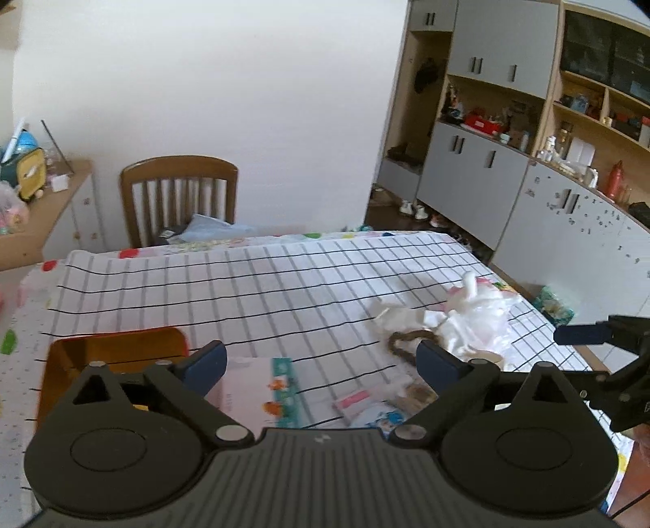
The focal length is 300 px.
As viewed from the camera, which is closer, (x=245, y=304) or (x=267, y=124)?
(x=245, y=304)

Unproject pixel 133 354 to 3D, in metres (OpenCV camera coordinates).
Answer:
(-0.229, 0.103, 0.309)

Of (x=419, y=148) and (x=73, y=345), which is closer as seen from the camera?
(x=73, y=345)

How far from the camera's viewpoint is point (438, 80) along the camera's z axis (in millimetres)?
2485

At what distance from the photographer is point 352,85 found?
1.135 m

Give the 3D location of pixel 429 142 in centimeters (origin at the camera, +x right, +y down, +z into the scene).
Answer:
(106.8, -127.2, 270.5)

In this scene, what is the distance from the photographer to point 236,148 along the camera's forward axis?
1098mm

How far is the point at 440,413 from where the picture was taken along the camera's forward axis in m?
0.063

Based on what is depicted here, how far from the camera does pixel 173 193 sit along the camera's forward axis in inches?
40.36

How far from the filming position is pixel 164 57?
76.0 centimetres

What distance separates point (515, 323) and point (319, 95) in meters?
1.095

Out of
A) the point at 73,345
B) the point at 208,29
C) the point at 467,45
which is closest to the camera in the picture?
the point at 73,345

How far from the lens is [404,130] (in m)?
3.008

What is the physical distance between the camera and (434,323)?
424mm

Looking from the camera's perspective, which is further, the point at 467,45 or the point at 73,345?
the point at 467,45

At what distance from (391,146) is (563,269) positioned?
87.08 inches

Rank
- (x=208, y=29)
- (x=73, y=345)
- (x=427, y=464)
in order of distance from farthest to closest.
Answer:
1. (x=208, y=29)
2. (x=73, y=345)
3. (x=427, y=464)

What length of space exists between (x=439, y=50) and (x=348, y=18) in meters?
2.152

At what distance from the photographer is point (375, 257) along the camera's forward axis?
62.7cm

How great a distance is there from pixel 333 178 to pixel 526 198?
4.808 ft

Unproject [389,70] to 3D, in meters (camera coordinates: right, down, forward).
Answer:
(0.310, -0.918, 1.152)

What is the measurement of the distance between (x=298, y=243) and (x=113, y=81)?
912mm

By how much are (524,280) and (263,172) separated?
6.363ft
